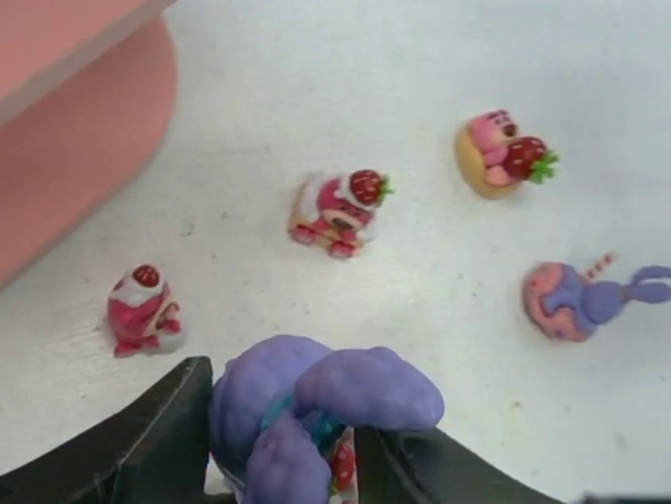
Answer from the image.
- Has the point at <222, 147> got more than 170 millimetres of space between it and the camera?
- yes
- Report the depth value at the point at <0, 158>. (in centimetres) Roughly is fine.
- 33 centimetres or so.
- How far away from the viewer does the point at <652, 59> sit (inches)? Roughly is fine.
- Somewhere near 24 inches.
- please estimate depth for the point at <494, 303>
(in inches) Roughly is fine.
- Looks like 18 inches.
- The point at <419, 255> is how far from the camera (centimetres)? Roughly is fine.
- About 46 centimetres from the camera.
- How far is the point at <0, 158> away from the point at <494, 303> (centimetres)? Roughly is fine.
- Roughly 34 centimetres.
